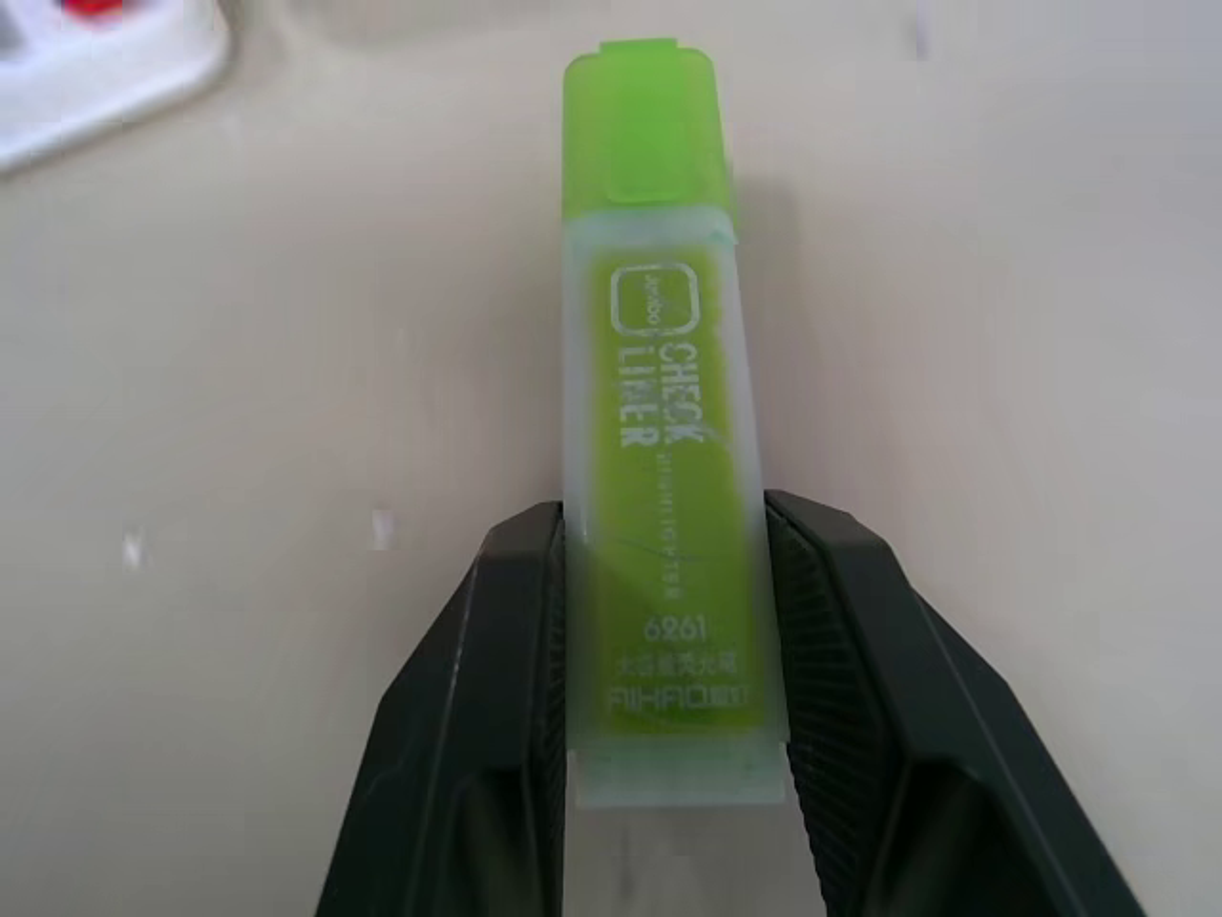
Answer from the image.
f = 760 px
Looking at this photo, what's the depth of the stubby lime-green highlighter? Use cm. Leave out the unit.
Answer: 8.7
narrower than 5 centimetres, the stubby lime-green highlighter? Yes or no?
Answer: yes
